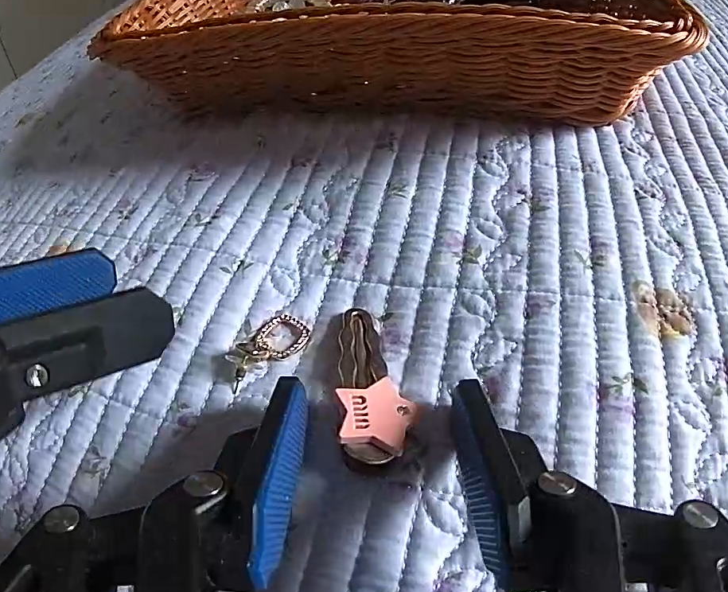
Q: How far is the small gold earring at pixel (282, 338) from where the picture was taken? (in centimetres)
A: 14.9
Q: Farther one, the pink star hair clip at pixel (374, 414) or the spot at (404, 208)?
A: spot at (404, 208)
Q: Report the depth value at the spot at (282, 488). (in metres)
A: 0.090
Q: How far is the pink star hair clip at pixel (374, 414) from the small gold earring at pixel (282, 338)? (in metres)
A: 0.043
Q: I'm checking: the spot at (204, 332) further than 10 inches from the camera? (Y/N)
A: N
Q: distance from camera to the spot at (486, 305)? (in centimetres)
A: 14.7
